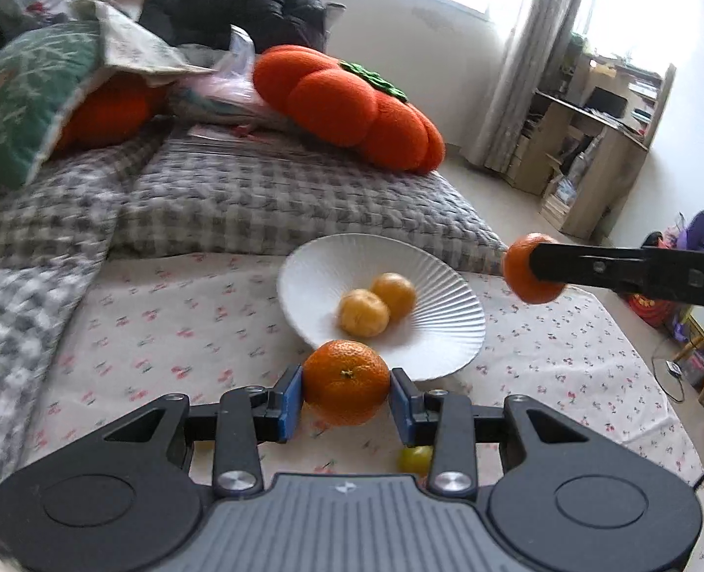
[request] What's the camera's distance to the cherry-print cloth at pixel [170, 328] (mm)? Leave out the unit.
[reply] 314
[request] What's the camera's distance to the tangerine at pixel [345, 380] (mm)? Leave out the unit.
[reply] 136
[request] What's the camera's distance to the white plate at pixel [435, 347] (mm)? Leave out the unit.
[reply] 344
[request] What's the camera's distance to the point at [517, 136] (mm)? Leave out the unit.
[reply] 2118
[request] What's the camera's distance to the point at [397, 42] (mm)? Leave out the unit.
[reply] 1925
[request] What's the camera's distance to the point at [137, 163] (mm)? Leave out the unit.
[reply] 476
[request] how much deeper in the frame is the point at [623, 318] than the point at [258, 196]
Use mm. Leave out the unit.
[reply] 860
